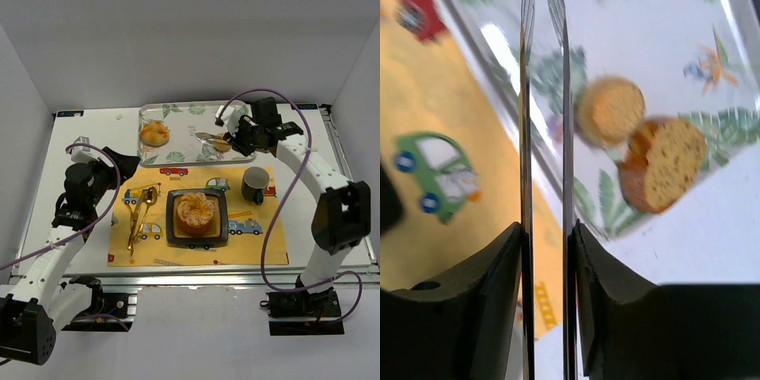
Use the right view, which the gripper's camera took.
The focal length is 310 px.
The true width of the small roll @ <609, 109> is six centimetres.
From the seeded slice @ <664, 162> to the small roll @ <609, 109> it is nine centimetres.
